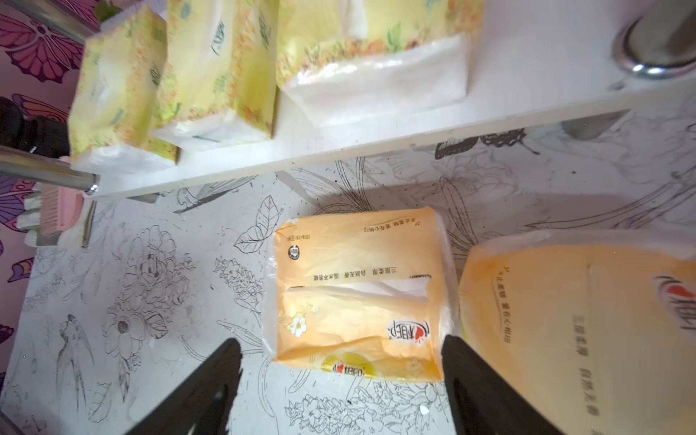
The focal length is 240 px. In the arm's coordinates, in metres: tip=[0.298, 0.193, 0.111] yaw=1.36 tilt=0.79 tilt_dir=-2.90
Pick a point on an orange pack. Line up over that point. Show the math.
Orange pack: pixel (357, 285)
Where the gripper would land: (388, 321)
Offset right in the image ≈ -0.021 m
Offset up in the image ≈ 0.020 m
Image right, in the arm's axes = (cos(yaw), sin(yaw)) = (cos(1.36), sin(1.36)) = (0.209, 0.978)
Image up, in the arm's axes = (-sin(yaw), cos(yaw)) = (-0.978, 0.209)
Move = offset right * image right + offset up * image up = -0.021 * (0.209, 0.978) + 0.020 * (-0.978, 0.209) = (-0.024, -0.016) m
Goal = tip + move = (0.298, 0.193) + (-0.024, -0.016) = (0.274, 0.177) m
Length of the move = sqrt((-0.024)^2 + (-0.016)^2) = 0.029 m
Lined up to begin with (within 0.02 m)? 0.029 >= 0.02, so no
